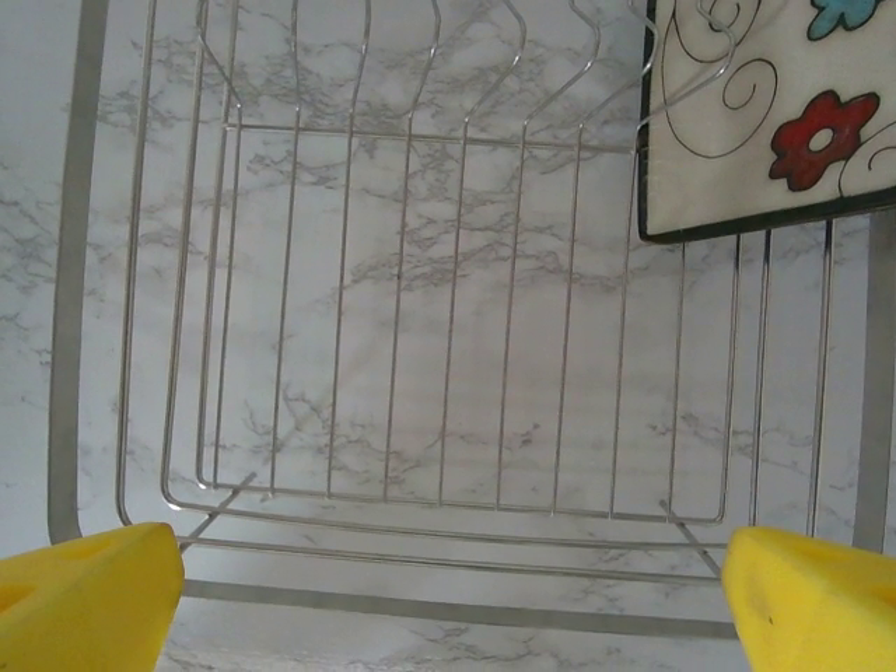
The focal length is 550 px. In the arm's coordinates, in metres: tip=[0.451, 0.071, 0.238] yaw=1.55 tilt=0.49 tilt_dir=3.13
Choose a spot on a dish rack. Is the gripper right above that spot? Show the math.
Dish rack: pixel (406, 440)
Spot straight below the gripper: (455, 429)
Gap right in the image ≈ -0.027 m
Gap up in the image ≈ -0.007 m
Image right, in the arm's axes = (cos(yaw), sin(yaw)) = (cos(1.55), sin(1.55)) = (0.021, 1.000)
Image up, in the arm's axes = (-sin(yaw), cos(yaw)) = (-1.000, 0.021)
Move = gap right · image right + gap up · image up = -0.027 · (0.021, 1.000) + (-0.007) · (-1.000, 0.021) = (0.006, -0.027) m
Target = tip + move = (0.451, 0.071) + (0.006, -0.027) = (0.457, 0.044) m
Distance to move = √(0.006² + (-0.027)²) = 0.028 m
Lined up (within 0.02 m)? 0.028 ≥ 0.02, so no
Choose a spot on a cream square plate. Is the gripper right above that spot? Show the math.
Cream square plate: pixel (770, 97)
Spot straight below the gripper: (455, 429)
Gap right in the image ≈ 0.135 m
Gap up in the image ≈ 0.148 m
Image right, in the arm's axes = (cos(yaw), sin(yaw)) = (cos(1.55), sin(1.55)) = (0.021, 1.000)
Image up, in the arm's axes = (-sin(yaw), cos(yaw)) = (-1.000, 0.021)
Move = gap right · image right + gap up · image up = 0.135 · (0.021, 1.000) + 0.148 · (-1.000, 0.021) = (-0.145, 0.138) m
Target = tip + move = (0.451, 0.071) + (-0.145, 0.138) = (0.306, 0.209) m
Distance to move = √((-0.145)² + 0.138²) = 0.200 m
Lined up (within 0.02 m)? 0.200 ≥ 0.02, so no
